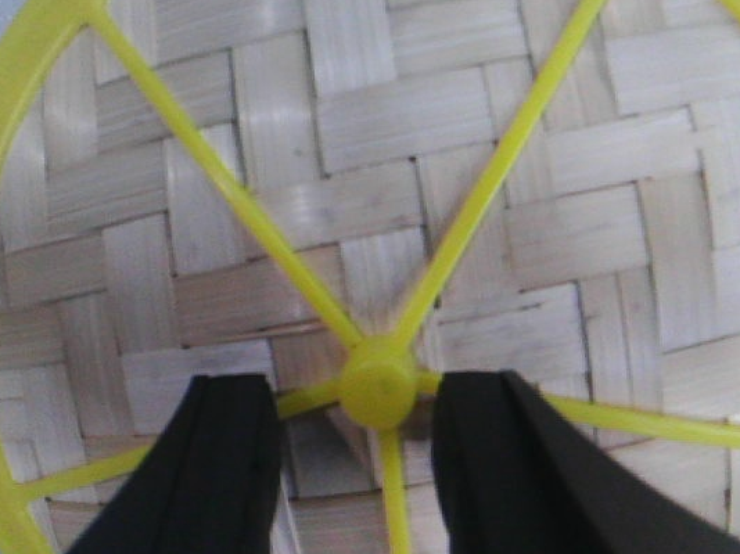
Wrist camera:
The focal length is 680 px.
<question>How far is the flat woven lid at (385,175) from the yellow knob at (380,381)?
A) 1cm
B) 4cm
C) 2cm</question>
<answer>B) 4cm</answer>
